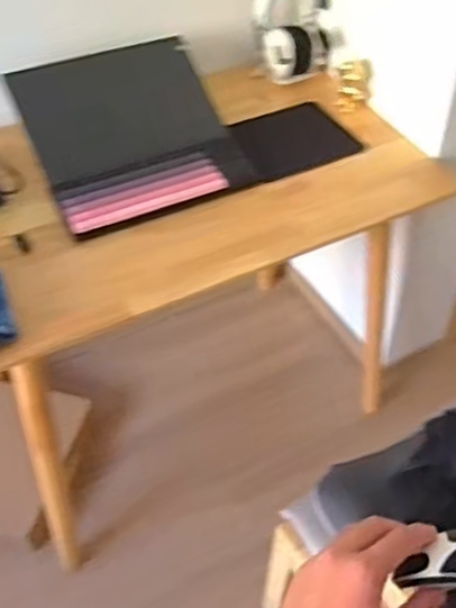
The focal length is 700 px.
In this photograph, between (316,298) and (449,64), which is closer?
(449,64)

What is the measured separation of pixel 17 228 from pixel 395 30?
2.768ft

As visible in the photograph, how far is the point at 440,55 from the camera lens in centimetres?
132.7

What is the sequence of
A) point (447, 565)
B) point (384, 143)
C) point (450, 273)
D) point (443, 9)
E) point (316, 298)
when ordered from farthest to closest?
point (316, 298) > point (450, 273) > point (384, 143) > point (443, 9) > point (447, 565)

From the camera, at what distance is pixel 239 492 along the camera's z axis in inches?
83.57

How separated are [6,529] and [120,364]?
0.503 meters

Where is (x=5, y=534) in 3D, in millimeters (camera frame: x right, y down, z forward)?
(-561, 582, 1822)

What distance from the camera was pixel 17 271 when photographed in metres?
1.151

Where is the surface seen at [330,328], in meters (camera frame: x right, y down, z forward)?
(0.326, 0.078, 2.189)

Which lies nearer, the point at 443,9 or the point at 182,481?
the point at 443,9

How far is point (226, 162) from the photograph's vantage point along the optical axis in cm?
138.2

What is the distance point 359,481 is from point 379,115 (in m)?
0.828

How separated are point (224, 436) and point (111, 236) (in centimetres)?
103.8

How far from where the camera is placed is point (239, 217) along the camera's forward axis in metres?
1.254

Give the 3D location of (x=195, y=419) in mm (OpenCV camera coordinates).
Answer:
(-93, 344, 2094)

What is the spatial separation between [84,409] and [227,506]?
0.538 m

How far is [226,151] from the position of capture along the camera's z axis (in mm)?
1404

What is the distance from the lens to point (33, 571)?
184.4 cm

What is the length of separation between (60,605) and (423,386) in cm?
116.2

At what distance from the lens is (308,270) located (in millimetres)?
2192

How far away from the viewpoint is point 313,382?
218.5 centimetres

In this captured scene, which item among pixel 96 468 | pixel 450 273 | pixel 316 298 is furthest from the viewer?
pixel 316 298

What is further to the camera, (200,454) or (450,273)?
(200,454)
